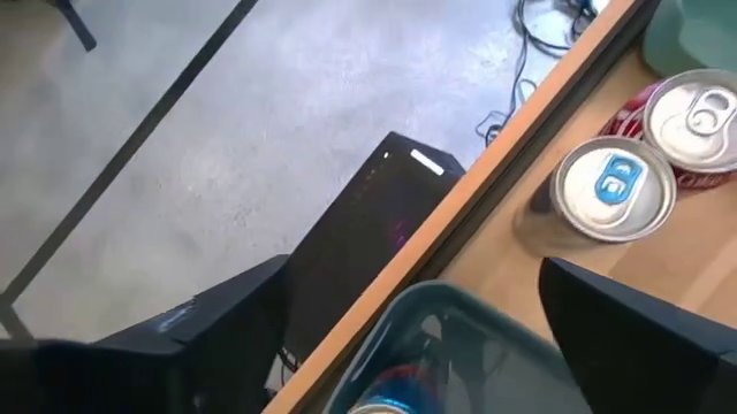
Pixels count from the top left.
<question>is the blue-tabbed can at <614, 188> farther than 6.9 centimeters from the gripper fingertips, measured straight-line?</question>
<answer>yes</answer>
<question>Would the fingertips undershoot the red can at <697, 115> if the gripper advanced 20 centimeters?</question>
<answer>no</answer>
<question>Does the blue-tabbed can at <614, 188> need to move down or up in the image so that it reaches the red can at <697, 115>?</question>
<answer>up</answer>
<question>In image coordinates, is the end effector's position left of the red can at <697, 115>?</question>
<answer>yes</answer>
